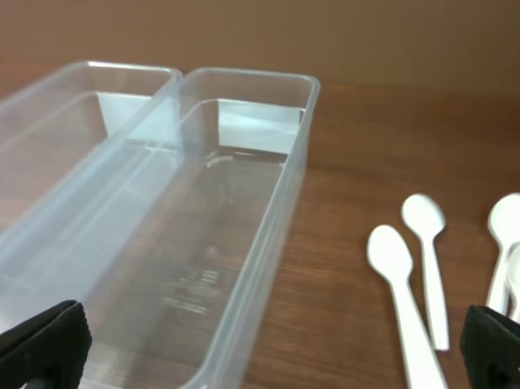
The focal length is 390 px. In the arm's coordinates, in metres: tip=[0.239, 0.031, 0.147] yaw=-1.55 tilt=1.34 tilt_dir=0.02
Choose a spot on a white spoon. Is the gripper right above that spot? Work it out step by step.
White spoon: at (390, 259)
Where the gripper would land: below the picture
Gap right in the picture ≈ 0.093 m
Gap up in the picture ≈ 0.156 m
Picture right, in the arm's axes = (cos(yaw), sin(yaw)) = (cos(-1.55), sin(-1.55)) = (0.021, -1.000)
Picture up, in the arm's axes = (-sin(yaw), cos(yaw)) = (1.000, 0.021)
Move = gap right · picture right + gap up · picture up = 0.093 · (0.021, -1.000) + 0.156 · (1.000, 0.021) = (0.158, -0.090) m
Target = tip + move = (0.239, 0.031) + (0.158, -0.090) = (0.397, -0.059) m
Distance to move = √(0.158² + (-0.090)²) = 0.182 m
Lined up (within 0.02 m)? 0.182 ≥ 0.02, so no
